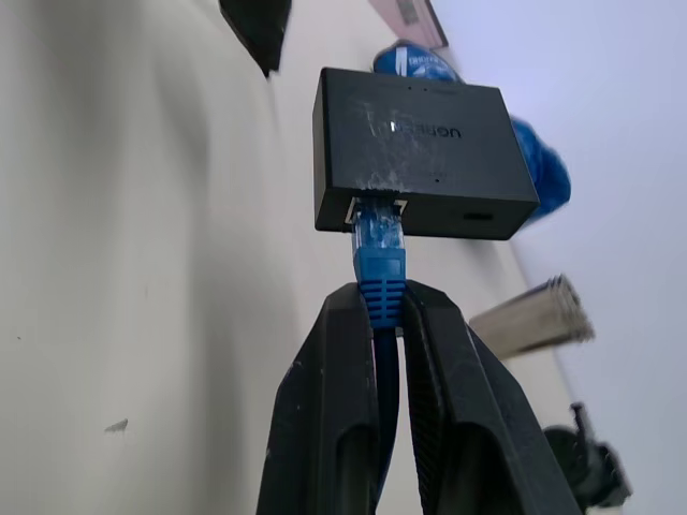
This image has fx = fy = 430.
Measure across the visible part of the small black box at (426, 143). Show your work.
Physical size ≈ 4.4 cm
Edge pixels: (422, 235), (429, 81)
Size in the image = √((429 - 422)² + (235 - 81)²) = 154 px
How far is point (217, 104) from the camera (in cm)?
24.0
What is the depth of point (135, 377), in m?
0.139
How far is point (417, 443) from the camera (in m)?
0.072
